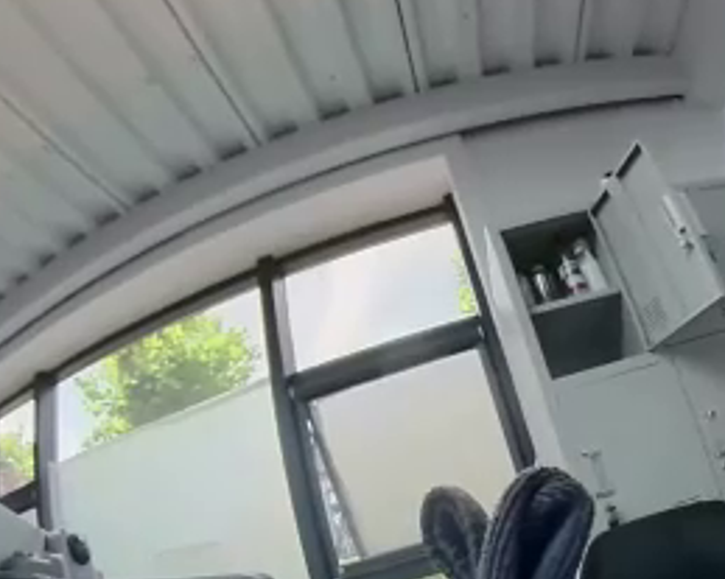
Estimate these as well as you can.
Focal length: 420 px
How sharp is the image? The image is rather soft and blurry, with little fine detail.
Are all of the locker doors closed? No, one is open.
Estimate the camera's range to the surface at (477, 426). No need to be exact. 169 cm
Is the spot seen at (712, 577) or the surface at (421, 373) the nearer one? The spot seen at (712, 577)
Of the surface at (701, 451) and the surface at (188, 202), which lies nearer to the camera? The surface at (701, 451)
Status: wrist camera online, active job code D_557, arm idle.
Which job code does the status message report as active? The active job code is D_557.
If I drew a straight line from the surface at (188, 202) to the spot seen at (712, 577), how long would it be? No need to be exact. 238 cm
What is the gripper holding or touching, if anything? The gripper doesn't appear to be holding anything.
